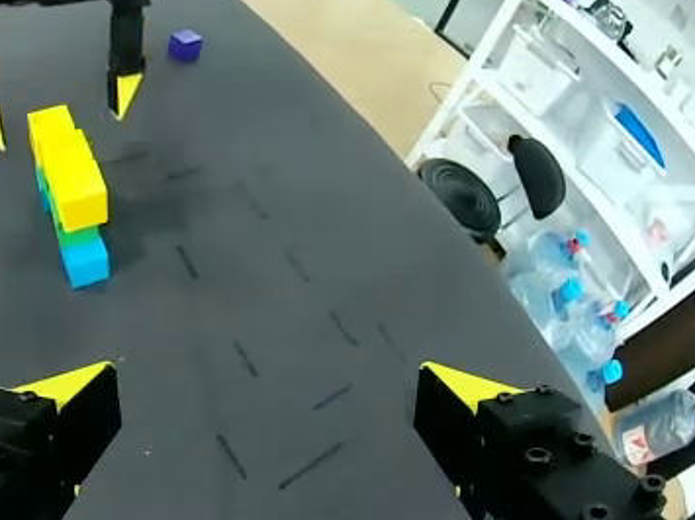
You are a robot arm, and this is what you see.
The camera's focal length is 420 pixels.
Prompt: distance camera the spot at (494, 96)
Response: 137 centimeters.

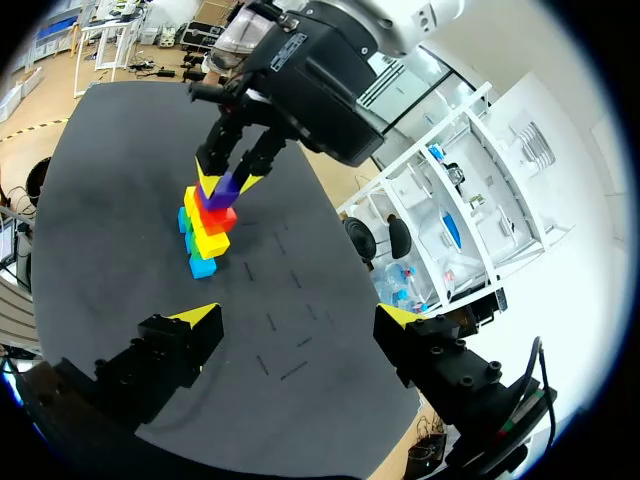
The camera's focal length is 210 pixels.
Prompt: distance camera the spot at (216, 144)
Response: 14 centimeters.

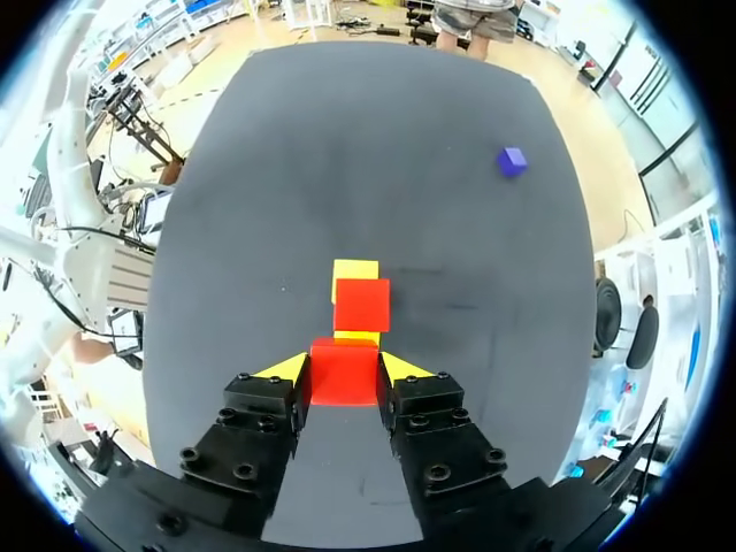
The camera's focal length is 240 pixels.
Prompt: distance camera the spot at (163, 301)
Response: 26 centimeters.

